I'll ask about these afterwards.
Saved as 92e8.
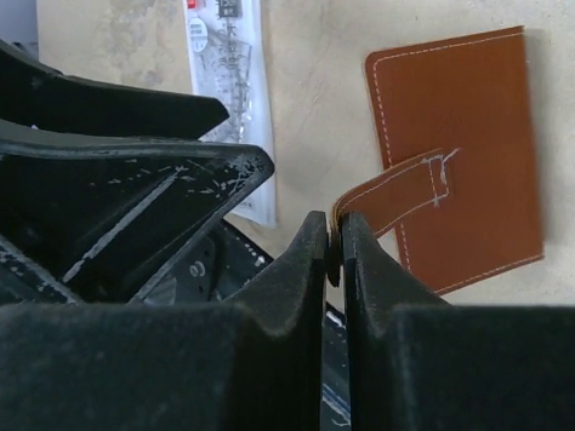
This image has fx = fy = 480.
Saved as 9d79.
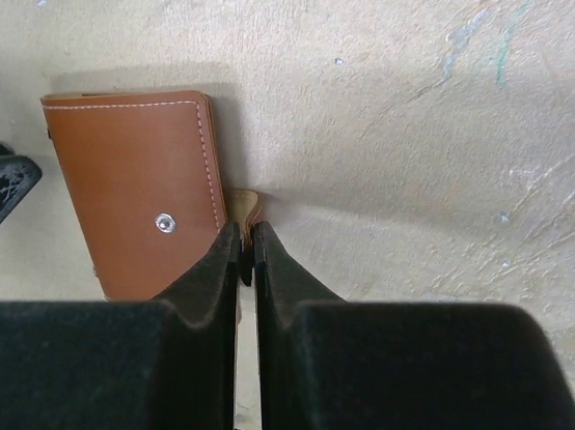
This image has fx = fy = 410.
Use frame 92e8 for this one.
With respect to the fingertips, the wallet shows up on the right side of the frame.
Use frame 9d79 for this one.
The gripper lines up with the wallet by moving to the left.
